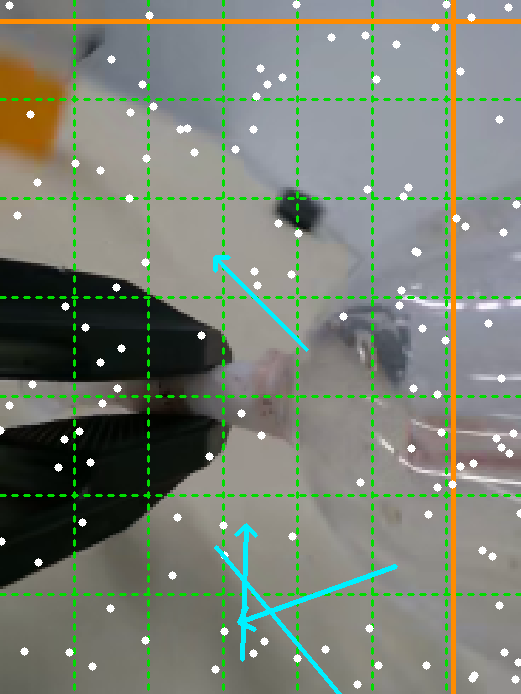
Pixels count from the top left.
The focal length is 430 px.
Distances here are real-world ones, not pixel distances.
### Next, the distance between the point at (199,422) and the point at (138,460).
roughly 0.6 in

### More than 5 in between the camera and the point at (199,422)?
nope

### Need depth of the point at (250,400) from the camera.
roughly 2.8 in

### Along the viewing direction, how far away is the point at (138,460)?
roughly 2.6 in

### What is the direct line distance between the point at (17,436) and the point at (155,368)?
roughly 1.0 in

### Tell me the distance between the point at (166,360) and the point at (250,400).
roughly 0.6 in

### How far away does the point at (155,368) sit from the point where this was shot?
roughly 2.6 in

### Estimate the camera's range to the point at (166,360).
roughly 2.7 in

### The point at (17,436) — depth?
roughly 2.7 in

